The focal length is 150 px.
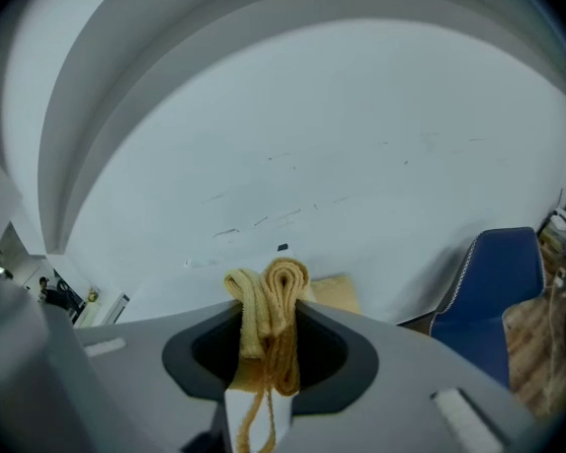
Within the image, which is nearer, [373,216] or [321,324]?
[321,324]

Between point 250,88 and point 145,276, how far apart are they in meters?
0.872

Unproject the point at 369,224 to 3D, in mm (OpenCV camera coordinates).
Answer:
(219, -6, 364)

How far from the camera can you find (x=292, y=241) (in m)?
0.402

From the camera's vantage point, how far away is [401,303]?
0.579 m

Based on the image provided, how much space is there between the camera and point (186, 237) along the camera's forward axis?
414mm

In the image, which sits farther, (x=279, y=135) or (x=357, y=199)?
(x=357, y=199)

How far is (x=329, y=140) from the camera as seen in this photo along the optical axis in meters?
0.269

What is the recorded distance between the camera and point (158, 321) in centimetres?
5.8

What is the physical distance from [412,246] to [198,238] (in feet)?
2.141

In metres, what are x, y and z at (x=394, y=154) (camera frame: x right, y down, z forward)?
(0.238, -0.152, 0.271)

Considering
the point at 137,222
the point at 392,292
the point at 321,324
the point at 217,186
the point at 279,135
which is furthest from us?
the point at 392,292

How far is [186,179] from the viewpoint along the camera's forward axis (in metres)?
0.318

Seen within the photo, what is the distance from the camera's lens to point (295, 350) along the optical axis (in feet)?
0.286

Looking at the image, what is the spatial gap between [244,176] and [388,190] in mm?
327

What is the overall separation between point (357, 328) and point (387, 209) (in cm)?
36.1

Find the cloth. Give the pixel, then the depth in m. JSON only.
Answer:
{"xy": [270, 302], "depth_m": 0.096}

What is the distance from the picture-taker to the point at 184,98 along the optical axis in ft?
0.728

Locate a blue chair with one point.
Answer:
[493,276]
